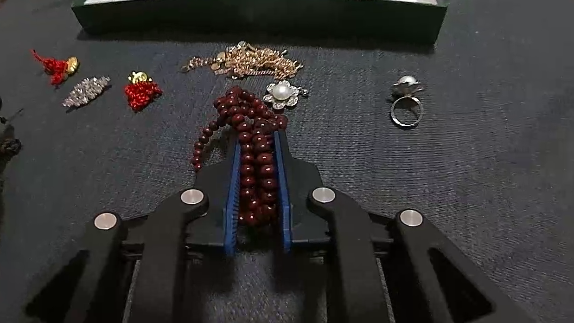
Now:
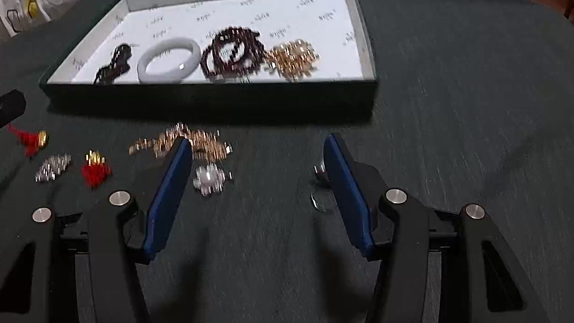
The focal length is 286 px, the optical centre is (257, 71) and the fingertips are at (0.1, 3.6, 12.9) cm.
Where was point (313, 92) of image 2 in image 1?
[382, 13]
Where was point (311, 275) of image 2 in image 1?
[400, 192]
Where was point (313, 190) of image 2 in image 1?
[391, 106]
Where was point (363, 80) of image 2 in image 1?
[433, 5]
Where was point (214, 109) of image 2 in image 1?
[278, 27]
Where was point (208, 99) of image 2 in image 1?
[273, 16]
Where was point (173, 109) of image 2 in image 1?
[229, 30]
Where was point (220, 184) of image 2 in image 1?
[294, 98]
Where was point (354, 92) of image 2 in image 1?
[421, 18]
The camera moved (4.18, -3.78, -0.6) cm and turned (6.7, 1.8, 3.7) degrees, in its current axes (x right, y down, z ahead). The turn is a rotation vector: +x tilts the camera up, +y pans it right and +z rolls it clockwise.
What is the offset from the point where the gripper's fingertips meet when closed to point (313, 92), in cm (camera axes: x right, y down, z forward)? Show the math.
Same point in image 1: (382, 13)
Lens distortion: too large to triangulate
Depth ≈ 18.7 cm
Right of the camera = (x - centre x) × depth / focal length = (313 - 257) × 18.7 / 286 = 3.7 cm
Down from the camera = (y - centre y) × depth / focal length = (92 - 71) × 18.7 / 286 = 1.4 cm
Offset = (right, down, depth) - fingertips = (3.7, 1.4, 18.7) - (0.1, 3.6, 12.9) = (3.6, -2.2, 5.8) cm
Between the fingers? no
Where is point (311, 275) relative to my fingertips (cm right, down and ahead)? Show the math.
Same point in image 1: (400, 192)
Lens distortion: too large to triangulate
Depth ≈ 12.0 cm
Right of the camera ≈ 2.8 cm
Down from the camera ≈ 10.7 cm
Offset = (right, down, depth) - fingertips = (2.8, 10.7, 12.0) - (0.1, 3.6, 12.9) = (2.7, 7.1, -0.9) cm
Between the fingers? no
